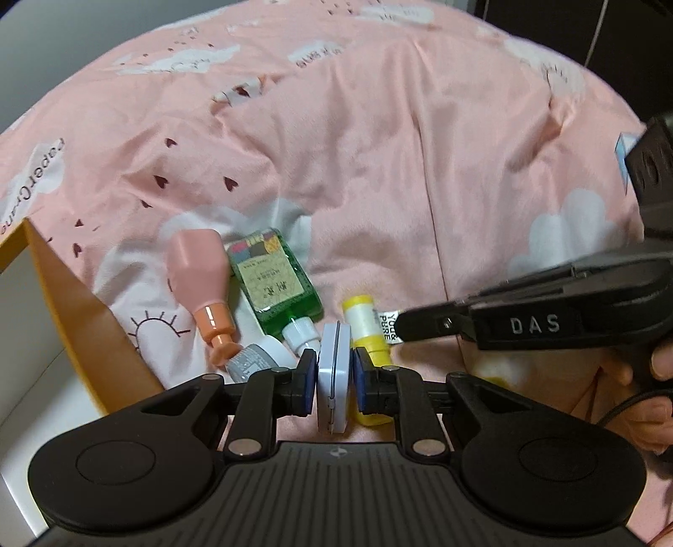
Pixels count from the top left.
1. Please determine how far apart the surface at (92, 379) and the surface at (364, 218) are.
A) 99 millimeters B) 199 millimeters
B)
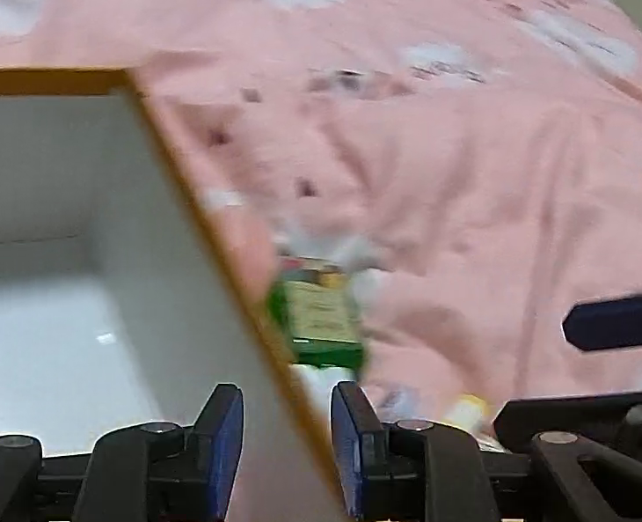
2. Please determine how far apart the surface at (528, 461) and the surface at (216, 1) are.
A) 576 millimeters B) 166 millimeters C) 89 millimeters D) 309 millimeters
A)
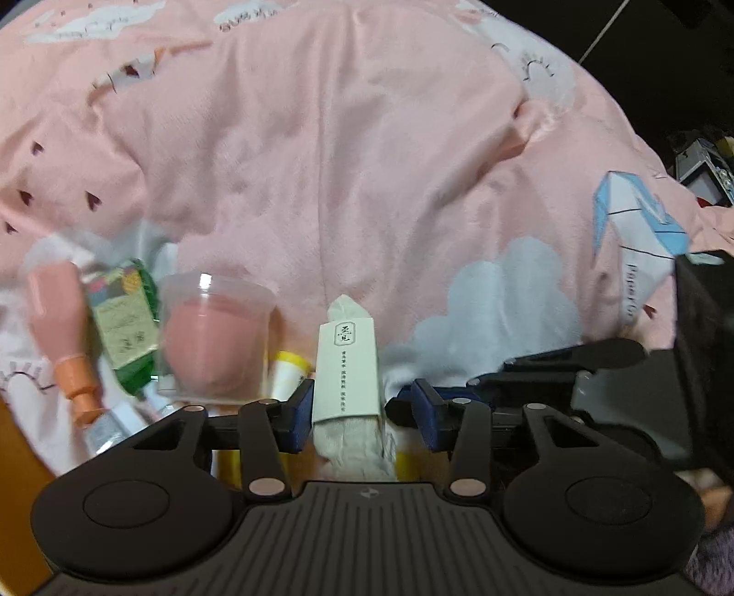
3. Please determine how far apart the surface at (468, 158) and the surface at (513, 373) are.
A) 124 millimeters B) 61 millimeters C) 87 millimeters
A)
